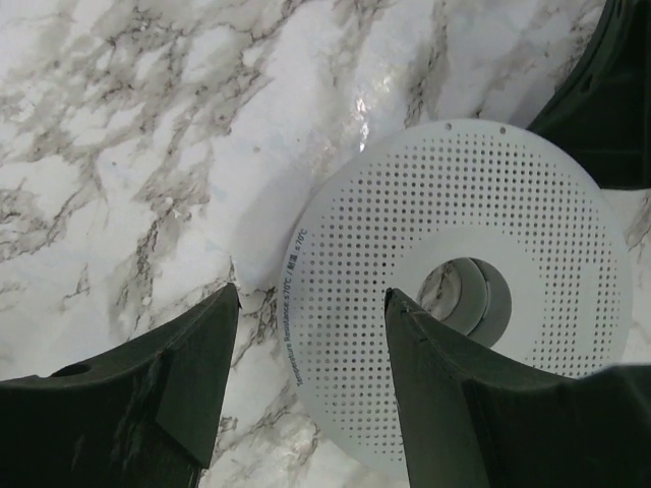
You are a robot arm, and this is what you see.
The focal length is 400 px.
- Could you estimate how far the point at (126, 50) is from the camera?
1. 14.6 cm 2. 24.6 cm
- 2. 24.6 cm
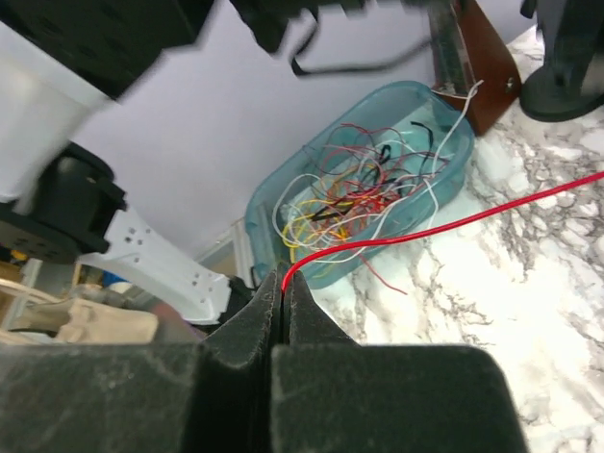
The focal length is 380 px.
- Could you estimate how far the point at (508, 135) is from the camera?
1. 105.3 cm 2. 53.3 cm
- 2. 53.3 cm
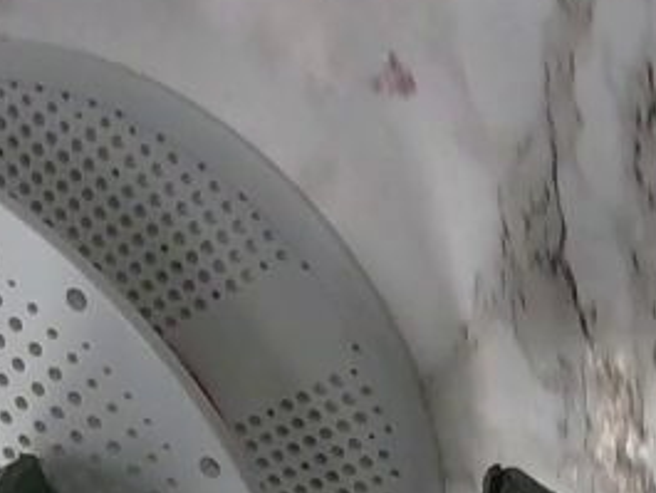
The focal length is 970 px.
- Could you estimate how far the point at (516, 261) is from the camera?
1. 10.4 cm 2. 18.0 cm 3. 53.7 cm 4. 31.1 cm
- 2. 18.0 cm
